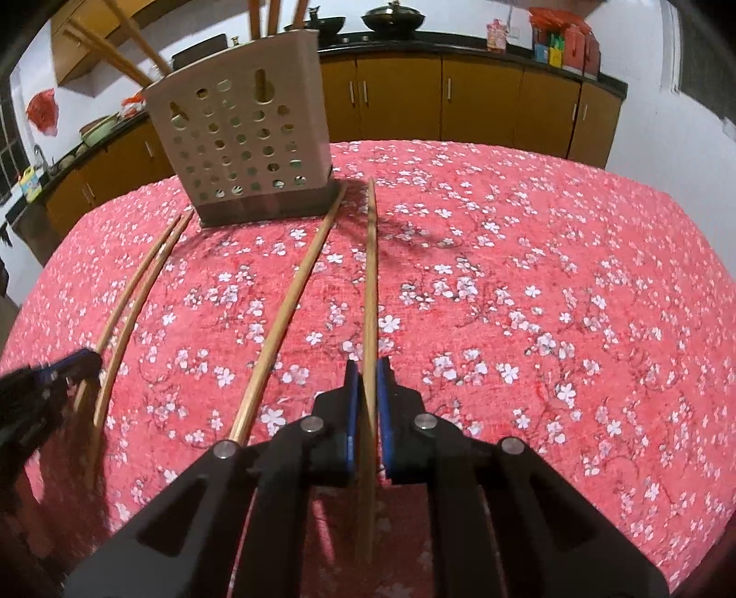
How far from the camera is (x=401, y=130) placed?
115.8cm

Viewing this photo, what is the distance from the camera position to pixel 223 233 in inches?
8.45

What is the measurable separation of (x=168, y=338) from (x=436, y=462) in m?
0.171

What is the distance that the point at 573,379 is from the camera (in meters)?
0.115

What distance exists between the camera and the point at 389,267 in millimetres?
173

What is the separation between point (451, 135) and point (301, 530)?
1476 mm

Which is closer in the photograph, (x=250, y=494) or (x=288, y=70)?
(x=250, y=494)

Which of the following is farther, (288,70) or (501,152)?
(501,152)

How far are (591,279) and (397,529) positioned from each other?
0.197 meters

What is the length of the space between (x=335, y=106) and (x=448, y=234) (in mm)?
1208

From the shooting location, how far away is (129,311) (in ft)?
0.545

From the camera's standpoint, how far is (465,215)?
8.06 inches

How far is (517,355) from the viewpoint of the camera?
0.129m

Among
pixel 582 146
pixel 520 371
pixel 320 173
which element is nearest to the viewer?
pixel 520 371

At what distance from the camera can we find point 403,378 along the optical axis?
0.127 m

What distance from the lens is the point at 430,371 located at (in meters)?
0.128

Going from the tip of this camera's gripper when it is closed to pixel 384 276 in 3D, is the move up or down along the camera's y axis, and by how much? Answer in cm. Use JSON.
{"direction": "up", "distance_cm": 5.0}

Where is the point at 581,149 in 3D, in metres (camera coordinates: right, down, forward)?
(1.257, -0.883, 1.114)

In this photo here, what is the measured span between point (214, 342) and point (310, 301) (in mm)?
62

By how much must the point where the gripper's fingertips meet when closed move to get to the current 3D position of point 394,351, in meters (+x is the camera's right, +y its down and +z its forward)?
(0.013, -0.011, 0.007)

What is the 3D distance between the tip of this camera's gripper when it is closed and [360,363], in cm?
0.9

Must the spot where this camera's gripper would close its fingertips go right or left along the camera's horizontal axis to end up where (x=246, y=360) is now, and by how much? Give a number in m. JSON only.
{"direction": "left", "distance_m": 0.065}

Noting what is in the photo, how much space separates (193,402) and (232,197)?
0.160 metres

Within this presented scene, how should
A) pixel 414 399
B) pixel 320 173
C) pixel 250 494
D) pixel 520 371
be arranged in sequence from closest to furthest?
pixel 250 494 → pixel 414 399 → pixel 520 371 → pixel 320 173

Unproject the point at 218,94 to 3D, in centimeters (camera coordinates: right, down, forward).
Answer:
(-9.8, -13.5, 12.9)

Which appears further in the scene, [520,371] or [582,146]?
[582,146]

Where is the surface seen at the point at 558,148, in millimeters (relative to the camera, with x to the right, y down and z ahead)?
(1076, -854, 1147)
